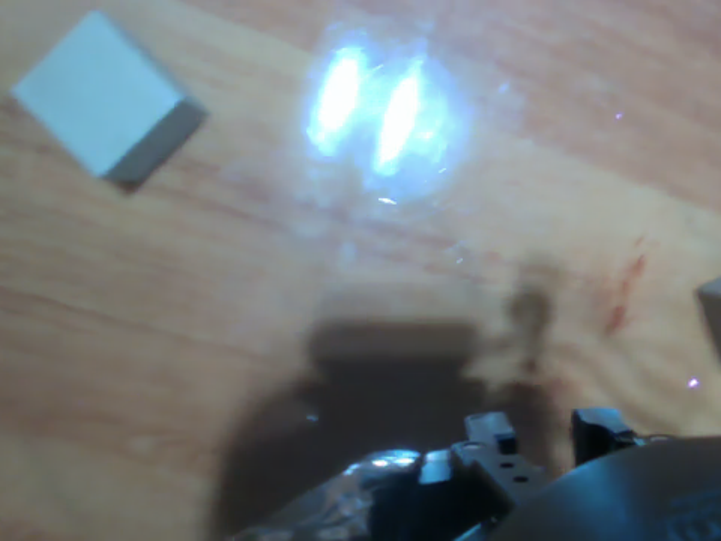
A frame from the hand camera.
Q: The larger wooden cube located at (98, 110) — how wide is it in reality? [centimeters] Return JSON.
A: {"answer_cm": 8.0}
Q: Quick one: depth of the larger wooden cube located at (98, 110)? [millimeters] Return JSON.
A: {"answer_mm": 339}
